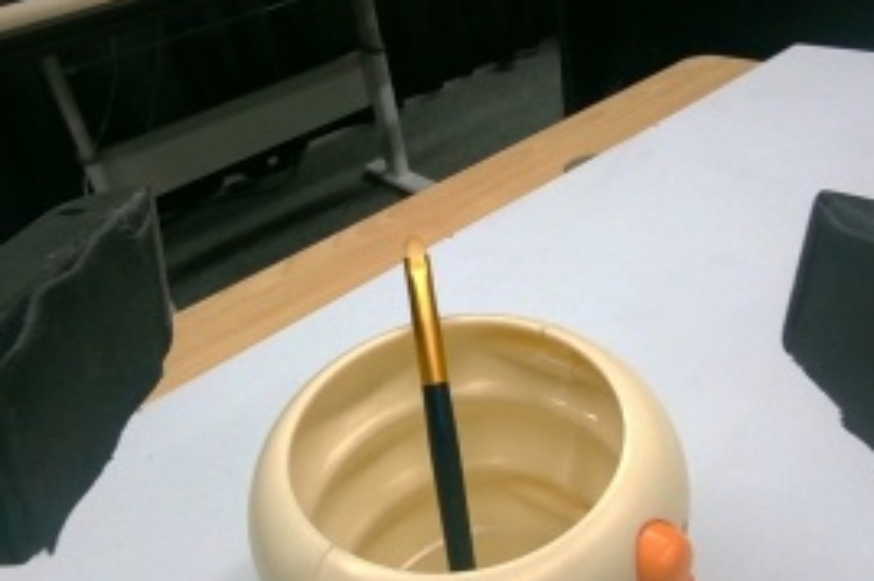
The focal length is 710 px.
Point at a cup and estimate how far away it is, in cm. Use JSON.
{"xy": [572, 461], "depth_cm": 20.8}
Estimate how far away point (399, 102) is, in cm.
247.5
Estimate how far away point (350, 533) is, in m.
0.206
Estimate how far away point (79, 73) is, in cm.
155.9
